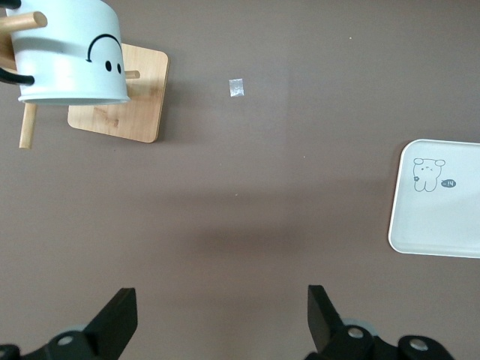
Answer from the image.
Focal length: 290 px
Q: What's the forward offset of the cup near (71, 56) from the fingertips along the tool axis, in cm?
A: 8.9
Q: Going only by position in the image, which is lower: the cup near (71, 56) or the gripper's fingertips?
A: the gripper's fingertips
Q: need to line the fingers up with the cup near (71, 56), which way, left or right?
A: left
